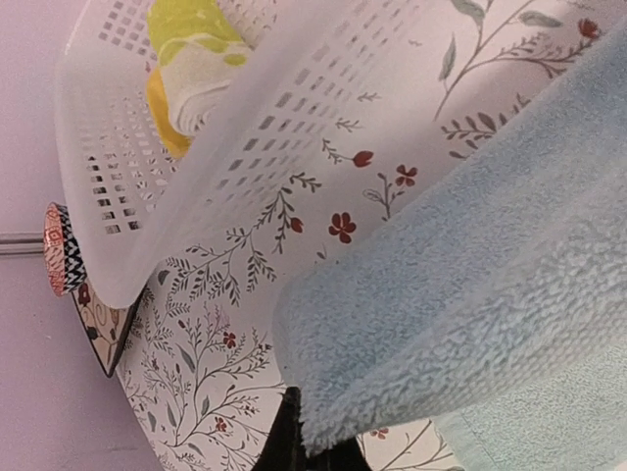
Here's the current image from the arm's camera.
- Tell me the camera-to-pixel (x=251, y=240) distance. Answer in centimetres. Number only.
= 22.3
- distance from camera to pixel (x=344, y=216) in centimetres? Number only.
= 18.4
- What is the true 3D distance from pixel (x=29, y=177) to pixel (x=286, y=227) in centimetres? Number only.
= 41.6
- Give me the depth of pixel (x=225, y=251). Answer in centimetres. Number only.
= 23.7
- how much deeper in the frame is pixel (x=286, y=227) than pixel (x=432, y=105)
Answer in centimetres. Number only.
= 5.2
